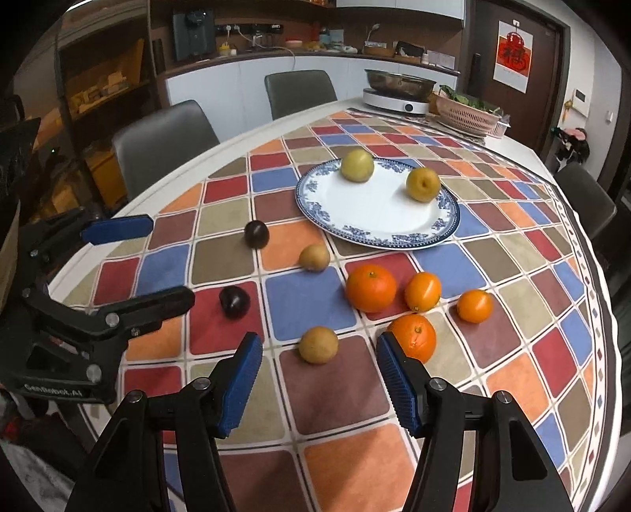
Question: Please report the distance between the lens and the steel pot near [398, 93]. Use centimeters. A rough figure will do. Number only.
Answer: 62

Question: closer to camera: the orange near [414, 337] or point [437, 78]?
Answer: orange near [414, 337]

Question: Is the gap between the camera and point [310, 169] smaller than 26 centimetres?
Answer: no

